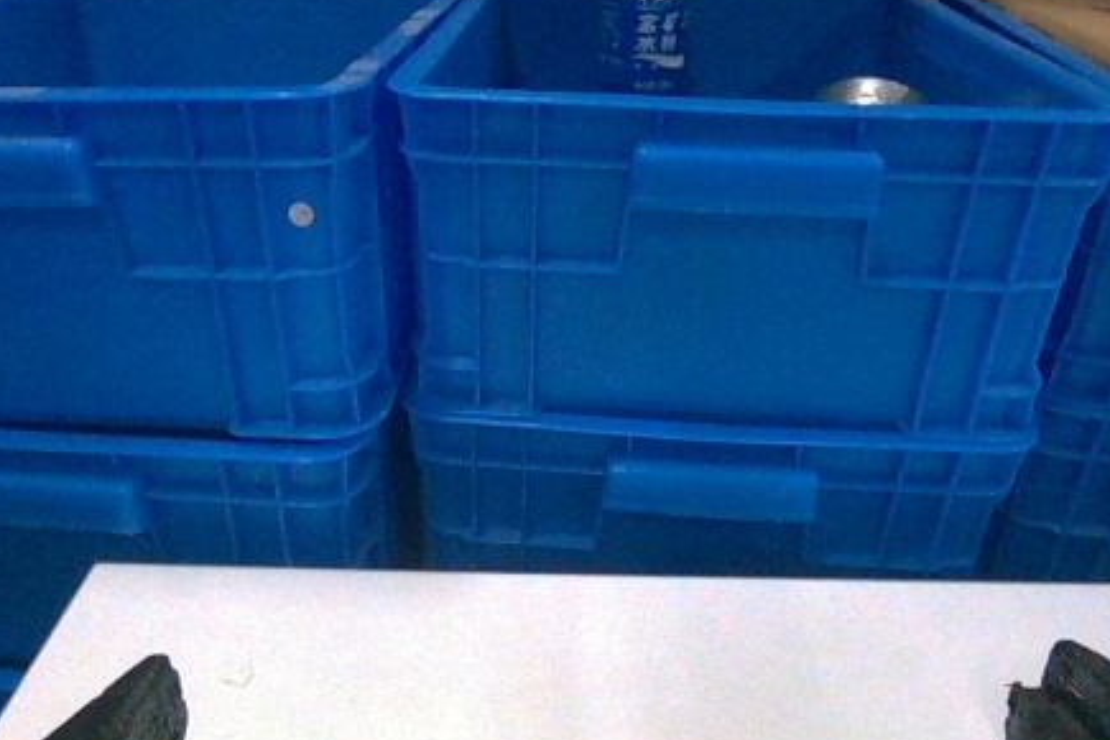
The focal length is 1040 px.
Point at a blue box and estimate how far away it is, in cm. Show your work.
Position in the image: (741, 251)
Edge pixels: (417, 183), (1083, 211)
Size in pixels = √((1083 − 417)² + (211 − 183)²) = 667 px
Actual size ≈ 29.0 cm
Distance from the camera = focal length × actual size / size in pixels = 1040 × 29.0 / 667 = 45.2 cm
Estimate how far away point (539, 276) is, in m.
0.475
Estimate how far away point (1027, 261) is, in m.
0.457
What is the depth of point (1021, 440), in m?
0.497
